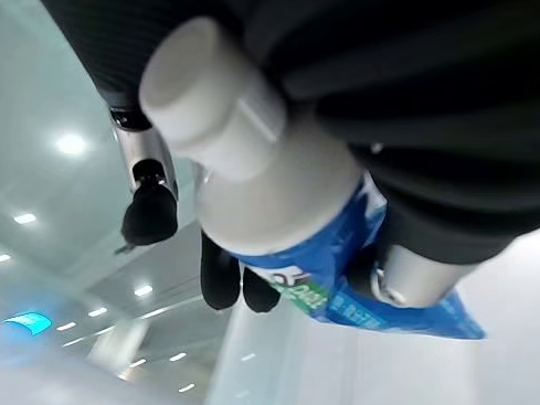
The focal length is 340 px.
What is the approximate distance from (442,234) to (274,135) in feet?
0.128

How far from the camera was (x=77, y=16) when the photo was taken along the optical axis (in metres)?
0.065

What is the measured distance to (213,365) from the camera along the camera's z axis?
0.544 meters

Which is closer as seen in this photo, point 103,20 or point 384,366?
point 103,20

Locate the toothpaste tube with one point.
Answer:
(297,212)

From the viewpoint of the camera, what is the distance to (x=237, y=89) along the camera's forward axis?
64 mm

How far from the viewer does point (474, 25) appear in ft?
0.145

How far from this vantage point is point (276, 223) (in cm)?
8.0

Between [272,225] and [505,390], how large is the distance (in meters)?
1.175

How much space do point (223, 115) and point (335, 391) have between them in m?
0.806

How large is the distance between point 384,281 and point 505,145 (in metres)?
0.056

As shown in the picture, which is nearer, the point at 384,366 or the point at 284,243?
the point at 284,243

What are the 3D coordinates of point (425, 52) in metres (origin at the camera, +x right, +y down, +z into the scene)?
(0.020, -0.019, 0.048)

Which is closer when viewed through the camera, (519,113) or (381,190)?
(519,113)

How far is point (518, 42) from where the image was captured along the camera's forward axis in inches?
1.75

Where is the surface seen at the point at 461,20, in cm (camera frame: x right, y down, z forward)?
(2.2, -2.1, 4.4)

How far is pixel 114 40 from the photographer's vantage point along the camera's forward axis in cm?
6.8

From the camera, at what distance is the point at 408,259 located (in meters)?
0.087
